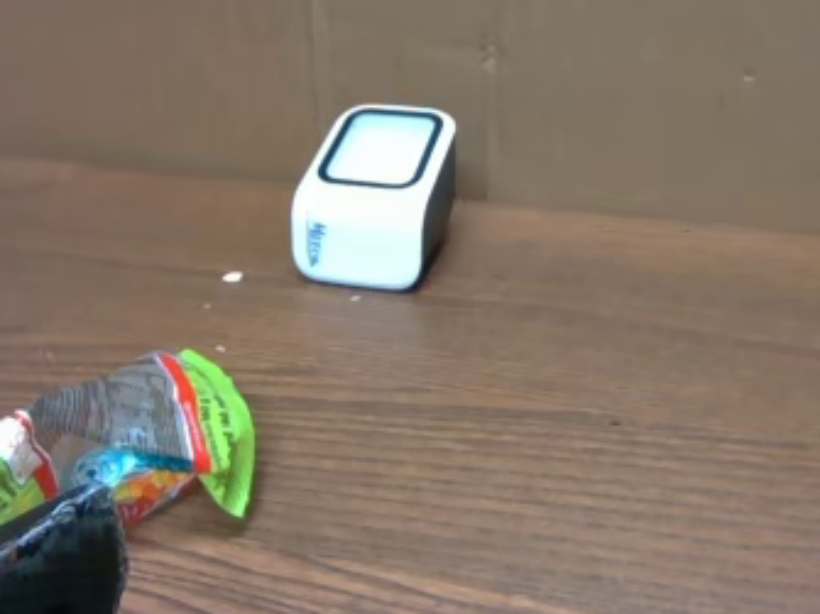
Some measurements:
Would light from a torch held at the green packet @ x=18, y=480 have to travel right or left across the picture to reach the white scanner?
Answer:
right
Which edge of the image, right or left, should be trimmed inward to remove the green packet @ x=18, y=480 while keeping the white scanner?
Answer:
left
Assuming identical actual sizes, which would cover fewer pixels: the white scanner or the green packet @ x=18, y=480?
Answer:
the white scanner
If a depth image from this camera shows near things brighter, would the white scanner appear darker than the green packet @ x=18, y=480?
Answer:
yes
